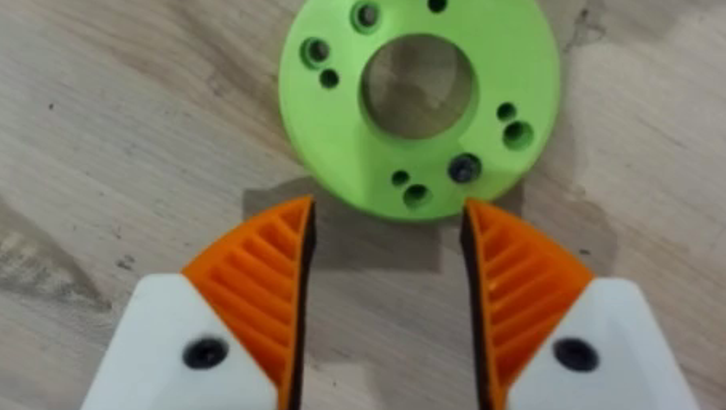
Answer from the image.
Question: Say the depth of point <696, 140>.
Answer: Its depth is about 0.204 m.

Question: Depth of point <706, 385> minus depth of point <630, 394>?
Answer: It's 0.112 m deeper.

Question: Point <691, 127> or point <67, 325>: which one is nearer the camera?
Answer: Point <691, 127>.

Question: What's the depth of point <408, 55> in this frame?
Answer: I'd estimate 0.200 m.

Question: Judging from the image, how far is point <67, 325> from point <408, 55>?
Answer: Around 0.179 m.

